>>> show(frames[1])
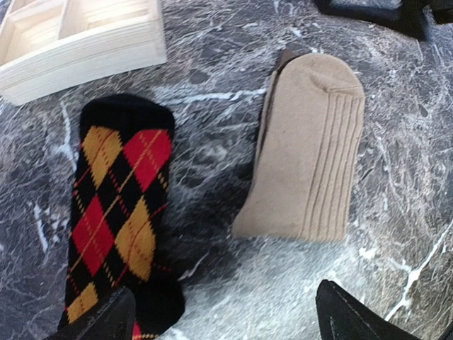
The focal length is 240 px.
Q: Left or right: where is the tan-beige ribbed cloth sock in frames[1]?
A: right
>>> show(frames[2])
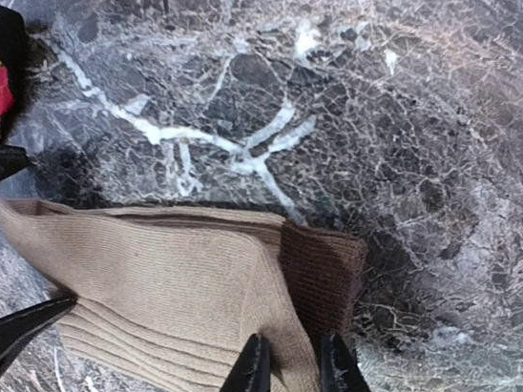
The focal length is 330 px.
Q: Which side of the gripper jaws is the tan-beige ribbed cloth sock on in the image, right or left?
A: left
